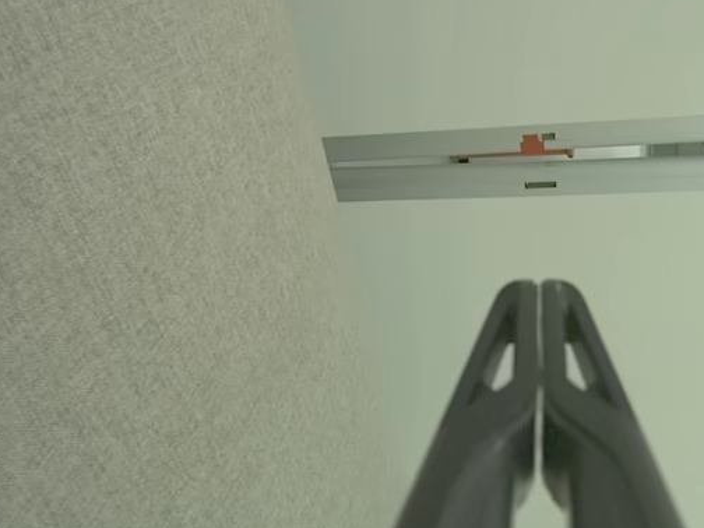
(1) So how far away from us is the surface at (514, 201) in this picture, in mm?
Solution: 748
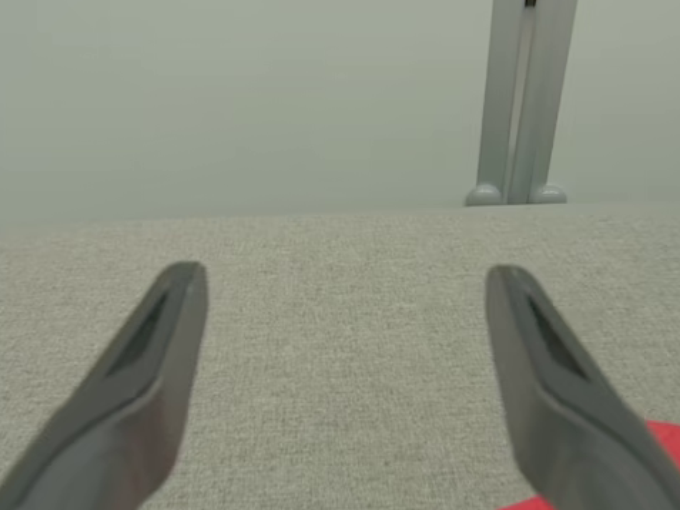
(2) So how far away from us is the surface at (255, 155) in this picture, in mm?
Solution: 739
